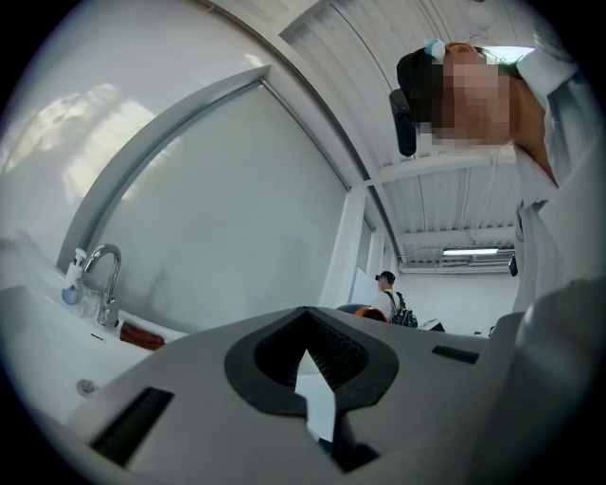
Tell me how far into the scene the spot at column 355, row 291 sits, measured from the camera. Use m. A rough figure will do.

2.1 m

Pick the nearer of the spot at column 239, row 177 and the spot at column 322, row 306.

the spot at column 239, row 177

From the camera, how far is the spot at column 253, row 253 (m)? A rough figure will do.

0.8 m

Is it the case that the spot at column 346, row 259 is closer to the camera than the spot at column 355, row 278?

yep

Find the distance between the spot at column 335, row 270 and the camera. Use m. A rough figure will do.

1.4 m

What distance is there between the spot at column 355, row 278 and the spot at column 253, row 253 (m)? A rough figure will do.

1.7 m

